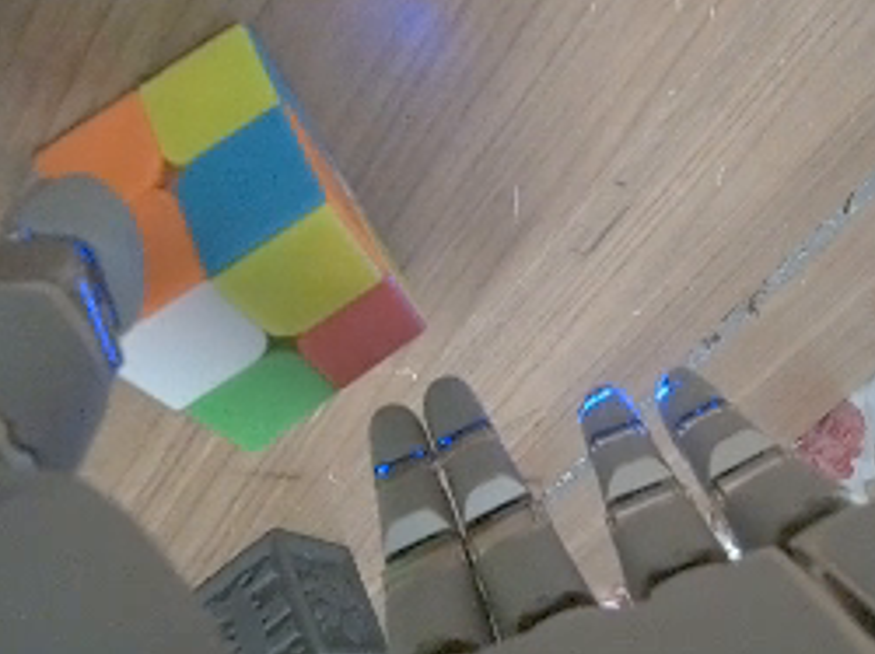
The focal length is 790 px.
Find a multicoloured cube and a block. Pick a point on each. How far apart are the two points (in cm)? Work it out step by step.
Multicoloured cube: pixel (281, 309), depth ~ 14.6 cm
Block: pixel (358, 337), depth ~ 16.3 cm
Gap across the image ~ 1.1 cm
Depth gap = 16.3 - 14.6 = 1.7 cm
Distance = sqrt(gap across the image**2 + depth gap**2) = sqrt(1.1**2 + 1.7**2) = 2.0 cm
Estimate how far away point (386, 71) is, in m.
0.179
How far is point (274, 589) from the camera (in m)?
0.304
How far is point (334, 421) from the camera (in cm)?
27.7
